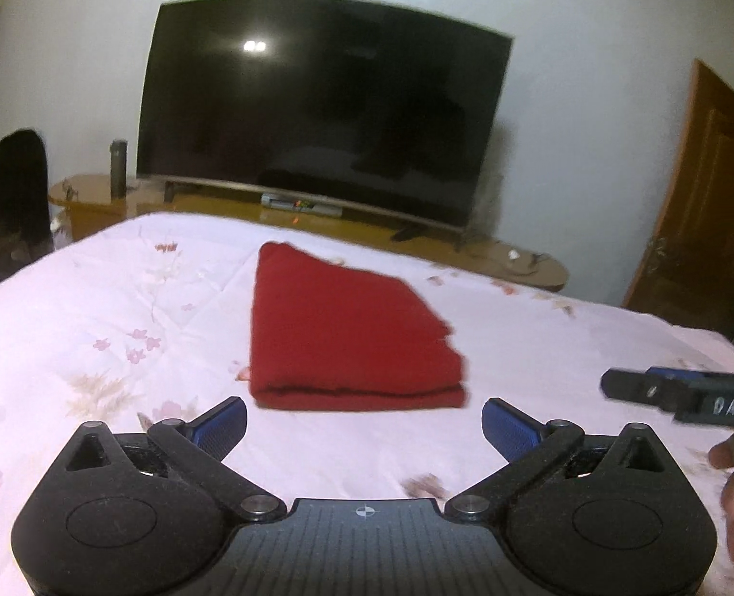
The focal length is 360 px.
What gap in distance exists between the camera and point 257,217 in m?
1.05

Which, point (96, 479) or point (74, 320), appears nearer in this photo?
point (96, 479)

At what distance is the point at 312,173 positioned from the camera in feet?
3.55

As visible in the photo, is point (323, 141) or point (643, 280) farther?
point (643, 280)

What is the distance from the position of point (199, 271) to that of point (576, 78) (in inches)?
58.04

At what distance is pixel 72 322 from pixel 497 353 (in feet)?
1.74

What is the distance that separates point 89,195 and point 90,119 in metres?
0.58

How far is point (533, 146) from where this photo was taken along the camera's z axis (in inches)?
47.70

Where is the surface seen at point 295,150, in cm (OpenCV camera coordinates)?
(-22.2, -46.3, 104.9)

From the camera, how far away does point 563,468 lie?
0.07 meters

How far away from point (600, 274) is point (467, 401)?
4.764 ft

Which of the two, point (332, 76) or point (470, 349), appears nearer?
point (470, 349)

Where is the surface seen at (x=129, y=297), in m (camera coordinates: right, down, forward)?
(-0.285, -0.004, 0.366)

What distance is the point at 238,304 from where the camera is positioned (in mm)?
414

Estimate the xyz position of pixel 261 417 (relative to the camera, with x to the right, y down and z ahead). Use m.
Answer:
(-0.087, 0.097, 0.275)

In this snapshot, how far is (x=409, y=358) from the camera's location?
34.2 centimetres

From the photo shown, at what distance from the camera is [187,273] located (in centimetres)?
45.2

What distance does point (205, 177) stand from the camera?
109.6 centimetres

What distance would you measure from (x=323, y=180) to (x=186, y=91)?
0.59 meters

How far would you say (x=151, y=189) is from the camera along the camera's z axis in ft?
3.66

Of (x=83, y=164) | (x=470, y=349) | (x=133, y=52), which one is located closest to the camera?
(x=470, y=349)

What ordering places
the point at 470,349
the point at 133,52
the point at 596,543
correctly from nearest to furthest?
the point at 596,543 → the point at 470,349 → the point at 133,52

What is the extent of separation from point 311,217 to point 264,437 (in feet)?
3.10
